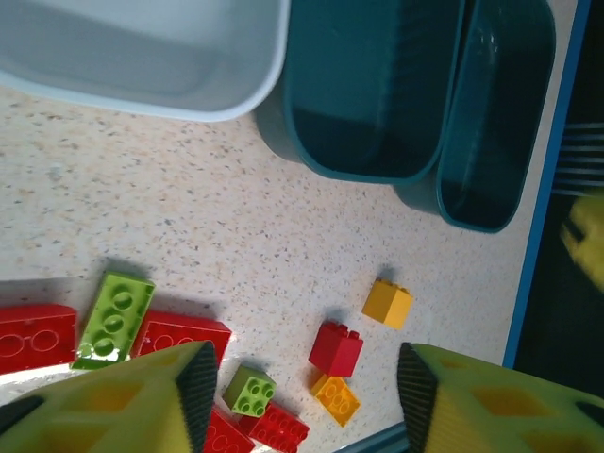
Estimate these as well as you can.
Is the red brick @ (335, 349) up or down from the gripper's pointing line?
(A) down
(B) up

(A) down

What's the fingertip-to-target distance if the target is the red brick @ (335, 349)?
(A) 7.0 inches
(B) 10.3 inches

(B) 10.3 inches

